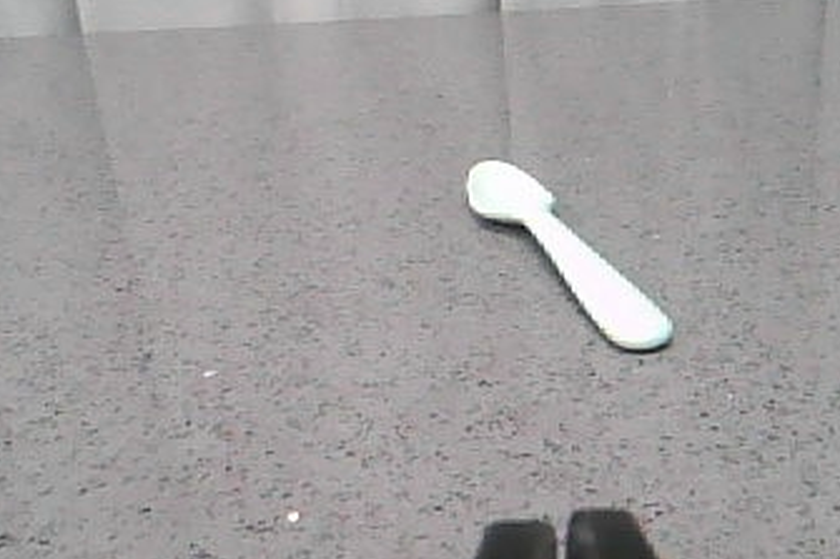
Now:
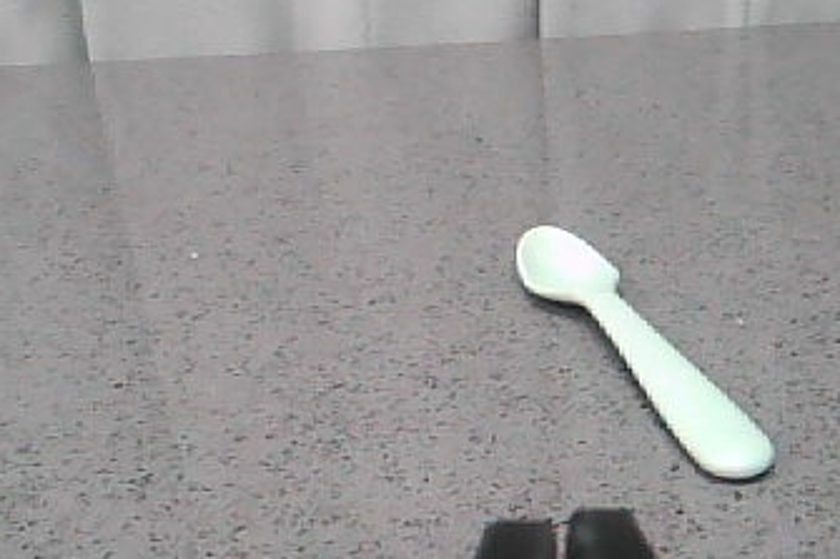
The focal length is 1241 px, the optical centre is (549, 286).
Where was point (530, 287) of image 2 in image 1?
[478, 211]
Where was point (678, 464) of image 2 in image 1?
[594, 341]
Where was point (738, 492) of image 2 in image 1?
[641, 359]
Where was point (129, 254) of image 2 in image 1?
[125, 190]
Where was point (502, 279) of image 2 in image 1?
[454, 206]
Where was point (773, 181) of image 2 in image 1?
[699, 128]
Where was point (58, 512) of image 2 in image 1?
[74, 380]
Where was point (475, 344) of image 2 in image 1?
[428, 256]
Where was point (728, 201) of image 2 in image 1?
[658, 145]
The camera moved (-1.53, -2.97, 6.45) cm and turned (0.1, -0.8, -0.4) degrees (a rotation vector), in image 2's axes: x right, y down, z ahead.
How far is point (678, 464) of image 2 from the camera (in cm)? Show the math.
Match in image 1: (594, 341)
Lens distortion: small
With the camera's turn undone = (594, 341) rotated by (-0.1, 0.8, 0.4) degrees = (611, 344)
Parallax in y = 344 − 464 = -120 px
Pixels from centre = 344 − 286 = 58 px
Depth = (focal length × move down − pixels from centre × move ahead) ÷ parallax = (1241 × (-2.97) − 58 × 6.45) ÷ (-120) = (-3685.77 − 374.1) ÷ (-120) = -4059.87 ÷ (-120) = 33.8 cm
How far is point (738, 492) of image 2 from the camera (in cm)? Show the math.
Match in image 1: (641, 359)
Lens distortion: small
With the camera's turn undone = (641, 359) rotated by (-0.1, 0.8, 0.4) degrees = (658, 362)
Parallax in y = 362 − 492 = -130 px
Pixels from centre = 362 − 286 = 76 px
Depth = (focal length × move down − pixels from centre × move ahead) ÷ parallax = (1241 × (-2.97) − 76 × 6.45) ÷ (-130) = (-3685.77 − 490.2) ÷ (-130) = -4175.97 ÷ (-130) = 32.1 cm
